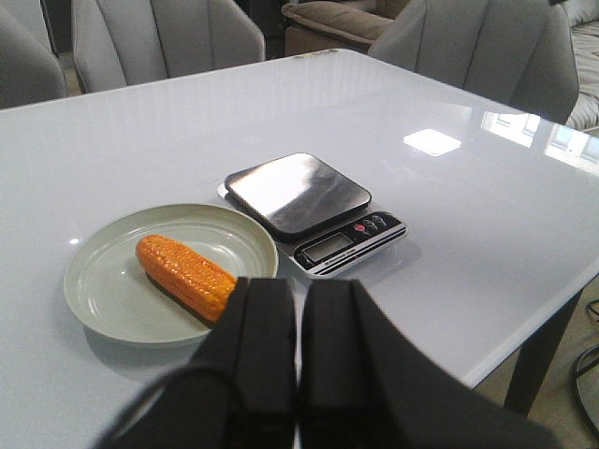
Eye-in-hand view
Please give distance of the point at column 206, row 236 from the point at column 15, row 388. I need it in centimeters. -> 22
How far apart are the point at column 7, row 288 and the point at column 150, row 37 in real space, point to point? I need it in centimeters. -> 90
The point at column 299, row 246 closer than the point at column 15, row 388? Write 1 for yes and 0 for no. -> 0
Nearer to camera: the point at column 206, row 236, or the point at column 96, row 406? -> point at column 96, row 406
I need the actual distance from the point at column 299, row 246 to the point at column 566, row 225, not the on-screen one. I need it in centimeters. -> 35
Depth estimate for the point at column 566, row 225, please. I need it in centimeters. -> 58
